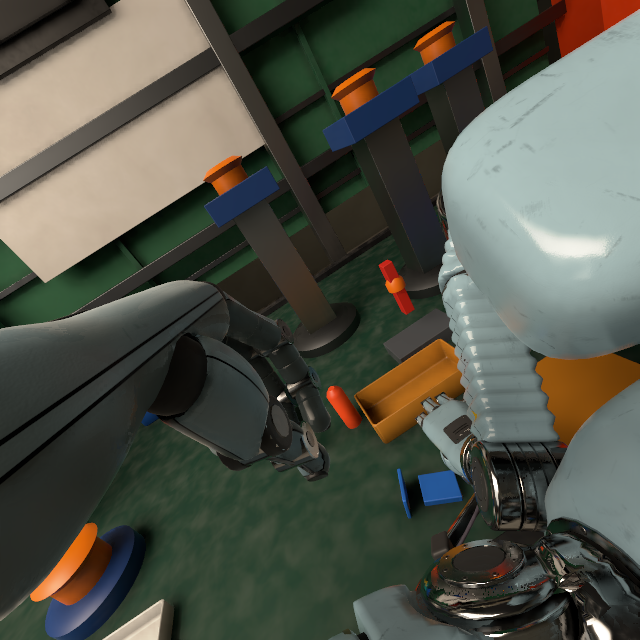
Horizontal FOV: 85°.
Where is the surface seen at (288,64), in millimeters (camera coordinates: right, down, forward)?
(-167, -1355, 1842)

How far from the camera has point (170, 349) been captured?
9.6 centimetres

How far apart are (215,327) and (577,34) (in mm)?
2953

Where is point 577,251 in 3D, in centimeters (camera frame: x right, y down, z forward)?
(10.0, -2.7, 13.5)

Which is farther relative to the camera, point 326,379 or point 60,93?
point 60,93

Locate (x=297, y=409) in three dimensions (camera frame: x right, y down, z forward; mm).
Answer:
(-57, 226, 878)

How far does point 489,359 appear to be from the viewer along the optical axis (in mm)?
306

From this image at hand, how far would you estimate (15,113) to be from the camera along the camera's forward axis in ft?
5.064

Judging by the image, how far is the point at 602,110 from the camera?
146 millimetres

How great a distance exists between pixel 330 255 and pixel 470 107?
1.175 m

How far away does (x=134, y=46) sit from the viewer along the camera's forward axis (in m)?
1.572

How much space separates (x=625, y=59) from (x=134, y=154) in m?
2.000

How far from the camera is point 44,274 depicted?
1.777 m

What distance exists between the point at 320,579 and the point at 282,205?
1899 mm

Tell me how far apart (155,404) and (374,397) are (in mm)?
675

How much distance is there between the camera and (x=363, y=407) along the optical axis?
29.02 inches

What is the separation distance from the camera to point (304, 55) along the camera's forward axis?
6.061 feet

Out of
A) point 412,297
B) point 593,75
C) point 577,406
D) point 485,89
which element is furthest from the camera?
point 485,89

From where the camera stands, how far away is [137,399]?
0.076 meters

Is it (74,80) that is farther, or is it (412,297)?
(74,80)

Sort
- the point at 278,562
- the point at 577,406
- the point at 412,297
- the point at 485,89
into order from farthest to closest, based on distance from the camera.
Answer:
the point at 485,89 > the point at 412,297 > the point at 278,562 > the point at 577,406

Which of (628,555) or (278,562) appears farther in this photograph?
(278,562)

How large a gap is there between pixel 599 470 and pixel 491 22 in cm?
272.5
